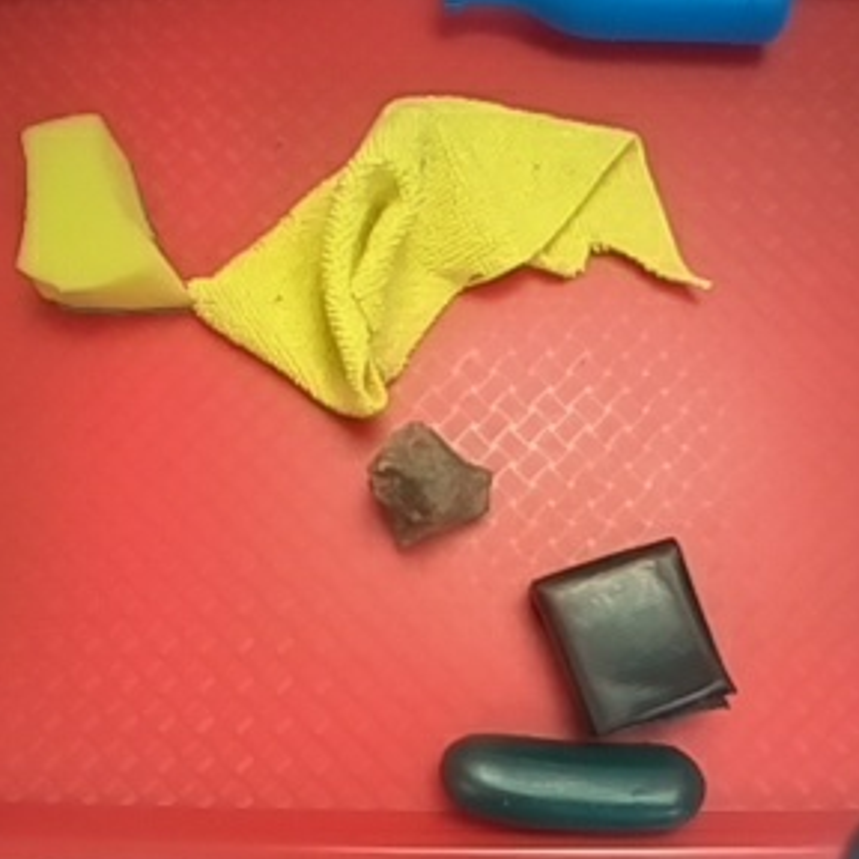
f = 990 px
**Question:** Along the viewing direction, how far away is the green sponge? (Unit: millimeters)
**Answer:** Approximately 331 millimeters

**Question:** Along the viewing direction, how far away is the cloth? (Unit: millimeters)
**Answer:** Approximately 336 millimeters

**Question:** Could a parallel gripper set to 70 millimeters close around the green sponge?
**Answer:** Yes

